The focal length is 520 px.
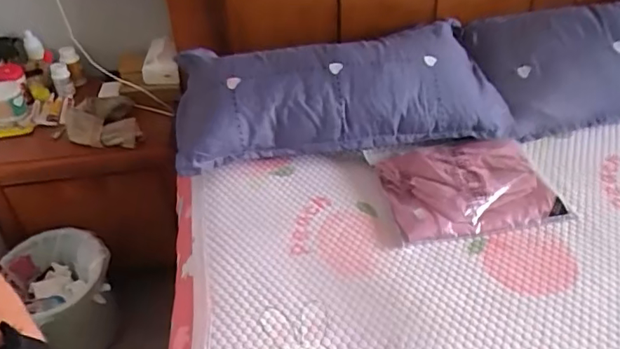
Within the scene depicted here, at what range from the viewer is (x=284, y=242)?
96.1cm

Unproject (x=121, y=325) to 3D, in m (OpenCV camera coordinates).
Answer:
(-0.481, 0.386, 1.337)

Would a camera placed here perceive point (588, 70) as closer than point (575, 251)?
No

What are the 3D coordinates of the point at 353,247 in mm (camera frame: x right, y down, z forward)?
(78, 132, 951)

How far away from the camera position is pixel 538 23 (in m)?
1.223

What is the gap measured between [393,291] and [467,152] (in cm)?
34.1

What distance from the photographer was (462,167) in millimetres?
1010

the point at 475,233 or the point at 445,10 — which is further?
the point at 445,10

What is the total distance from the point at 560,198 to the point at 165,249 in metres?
1.016

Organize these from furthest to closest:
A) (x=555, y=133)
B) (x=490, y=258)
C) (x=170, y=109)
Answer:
(x=170, y=109) > (x=555, y=133) > (x=490, y=258)

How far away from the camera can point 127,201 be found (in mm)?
1360

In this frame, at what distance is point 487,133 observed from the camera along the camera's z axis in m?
1.112

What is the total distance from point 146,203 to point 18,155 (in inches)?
12.55

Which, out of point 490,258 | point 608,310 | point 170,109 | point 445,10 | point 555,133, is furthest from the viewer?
point 445,10

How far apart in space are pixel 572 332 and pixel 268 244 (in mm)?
515

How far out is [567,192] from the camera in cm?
103.8

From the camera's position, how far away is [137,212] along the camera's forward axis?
4.554 ft

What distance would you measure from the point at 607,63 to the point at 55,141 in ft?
4.239

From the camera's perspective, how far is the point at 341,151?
109.1cm

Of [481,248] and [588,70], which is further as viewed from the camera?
[588,70]

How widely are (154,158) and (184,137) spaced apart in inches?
9.78

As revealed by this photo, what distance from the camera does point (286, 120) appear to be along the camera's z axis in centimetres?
103.8

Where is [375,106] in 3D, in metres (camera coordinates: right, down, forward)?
(0.132, -0.137, 1.057)
